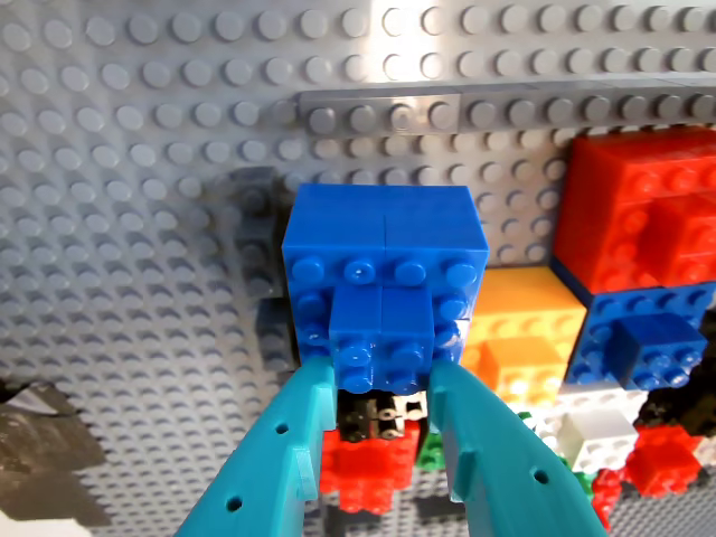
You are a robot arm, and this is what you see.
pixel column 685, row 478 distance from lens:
0.124 m
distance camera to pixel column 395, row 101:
0.073 m
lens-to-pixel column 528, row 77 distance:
0.082 m
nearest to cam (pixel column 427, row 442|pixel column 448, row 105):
pixel column 448, row 105
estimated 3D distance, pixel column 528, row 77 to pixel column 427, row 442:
0.099 m
